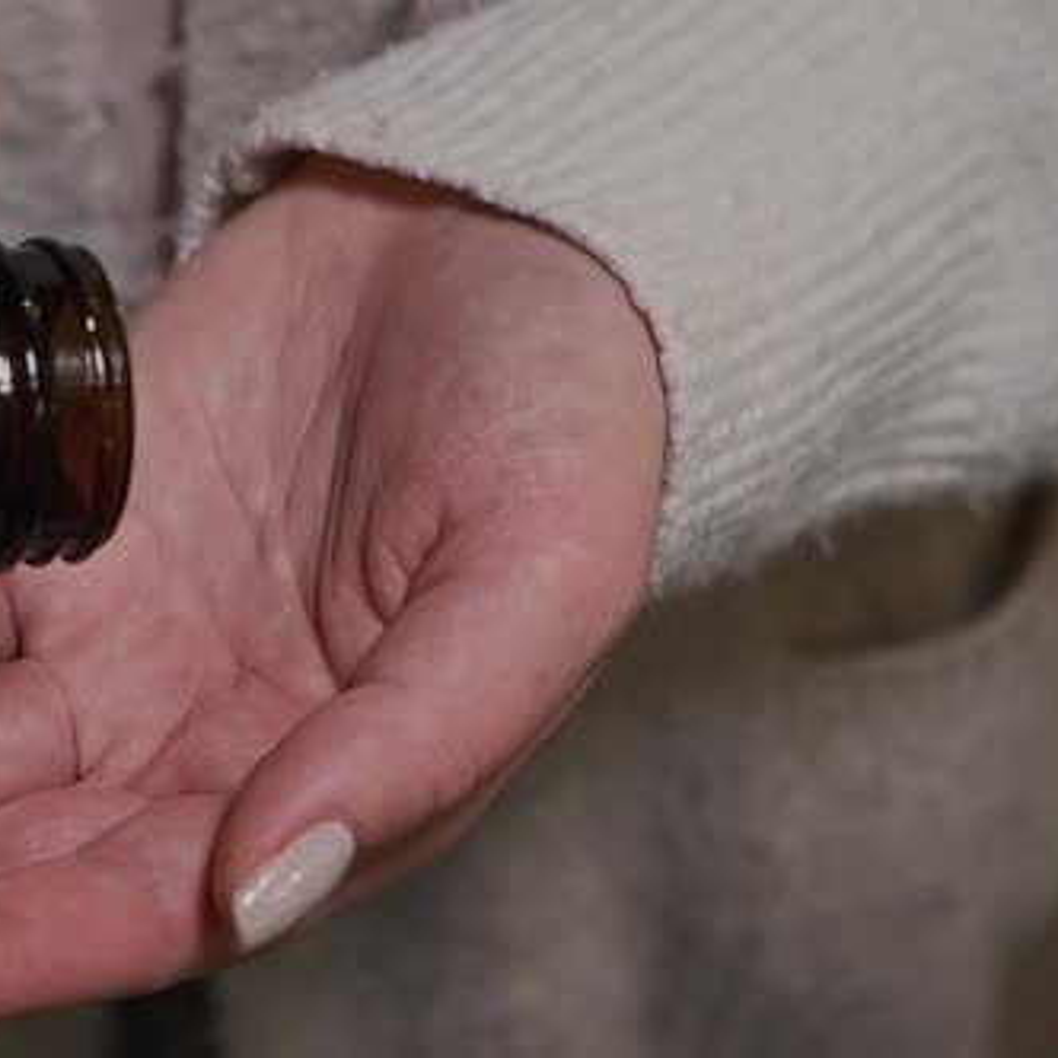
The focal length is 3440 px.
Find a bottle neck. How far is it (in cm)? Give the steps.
Position in the image: (39, 403)
Endpoints: (30, 243), (49, 562)
Span in the image = sqrt((49 - 30)**2 + (562 - 243)**2) = 320 px
Real span ~ 3.4 cm
Depth = focal length * real span / span in the image = 3440 * 3.4 / 320 = 36.5 cm
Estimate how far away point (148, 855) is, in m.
0.366
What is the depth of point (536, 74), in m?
0.432
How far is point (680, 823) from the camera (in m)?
0.516
